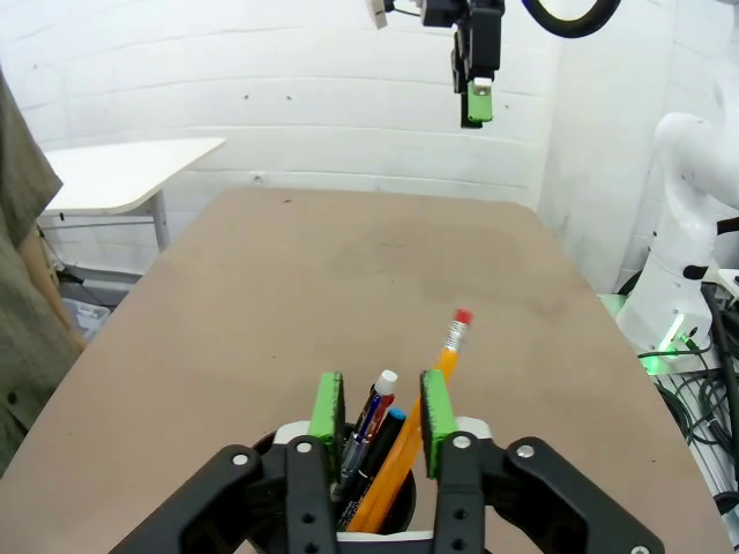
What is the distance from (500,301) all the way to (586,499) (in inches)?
16.13

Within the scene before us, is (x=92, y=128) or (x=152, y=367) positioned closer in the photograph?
(x=152, y=367)

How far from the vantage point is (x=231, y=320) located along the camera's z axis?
415 mm

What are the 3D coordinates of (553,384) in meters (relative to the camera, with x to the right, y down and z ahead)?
(0.171, 0.095, 0.356)

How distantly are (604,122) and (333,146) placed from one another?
1107 millimetres

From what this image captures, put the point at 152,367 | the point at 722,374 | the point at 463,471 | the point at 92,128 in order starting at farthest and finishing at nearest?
1. the point at 92,128
2. the point at 722,374
3. the point at 152,367
4. the point at 463,471

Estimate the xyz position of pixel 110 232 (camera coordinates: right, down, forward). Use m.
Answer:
(-1.257, -0.245, 1.756)

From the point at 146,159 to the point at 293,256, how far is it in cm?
67.0

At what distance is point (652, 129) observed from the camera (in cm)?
143.3

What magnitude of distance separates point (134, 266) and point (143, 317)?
1.716 metres

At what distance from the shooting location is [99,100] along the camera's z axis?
1392mm

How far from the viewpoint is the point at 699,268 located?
20.31 inches

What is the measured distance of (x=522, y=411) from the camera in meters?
0.329

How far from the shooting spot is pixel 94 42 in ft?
4.104

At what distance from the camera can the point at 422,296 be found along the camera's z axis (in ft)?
1.546

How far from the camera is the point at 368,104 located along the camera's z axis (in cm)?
143.9

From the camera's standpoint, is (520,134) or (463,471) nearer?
(463,471)

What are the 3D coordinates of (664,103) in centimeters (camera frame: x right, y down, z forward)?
(129.8, -79.0, 139.1)

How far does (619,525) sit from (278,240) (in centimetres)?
54.5

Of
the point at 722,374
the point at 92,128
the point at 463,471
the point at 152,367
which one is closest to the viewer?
the point at 463,471

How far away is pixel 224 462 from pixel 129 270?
212.2 centimetres

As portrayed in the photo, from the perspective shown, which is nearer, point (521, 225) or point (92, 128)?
point (521, 225)

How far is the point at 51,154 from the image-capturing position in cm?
105.9
